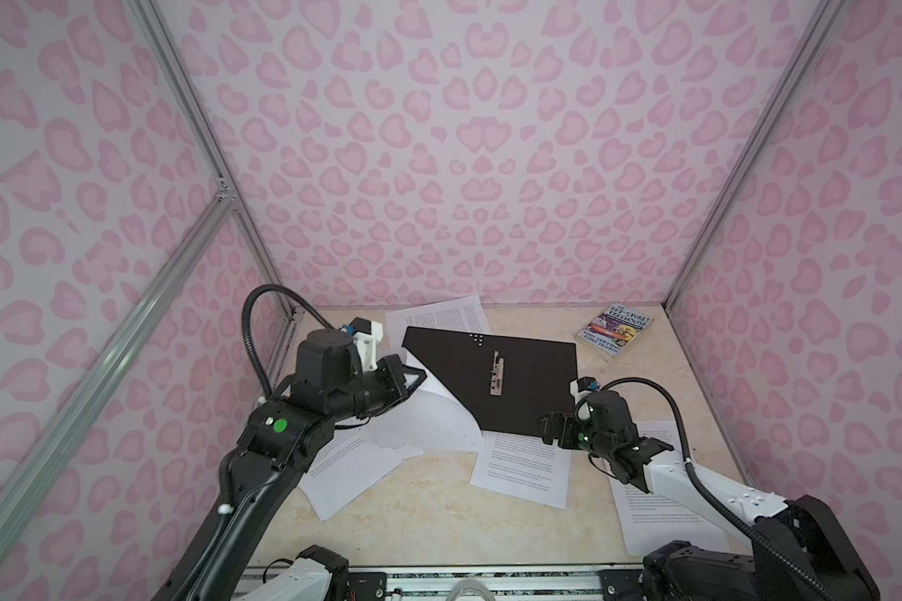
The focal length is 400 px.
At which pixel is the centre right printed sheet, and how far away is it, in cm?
(528, 467), 90.8 cm
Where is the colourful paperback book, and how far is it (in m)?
(614, 329), 1.147 m
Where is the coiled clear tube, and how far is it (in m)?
(465, 583), 0.786 m
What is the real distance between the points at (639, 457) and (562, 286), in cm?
68.5
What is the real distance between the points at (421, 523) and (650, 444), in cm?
48.5
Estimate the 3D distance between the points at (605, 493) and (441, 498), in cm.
35.6
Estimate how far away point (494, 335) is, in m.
1.17
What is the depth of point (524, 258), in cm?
114.0
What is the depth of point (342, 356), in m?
0.49
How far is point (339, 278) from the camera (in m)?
1.19
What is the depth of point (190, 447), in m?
0.85
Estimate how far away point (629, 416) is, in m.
0.69
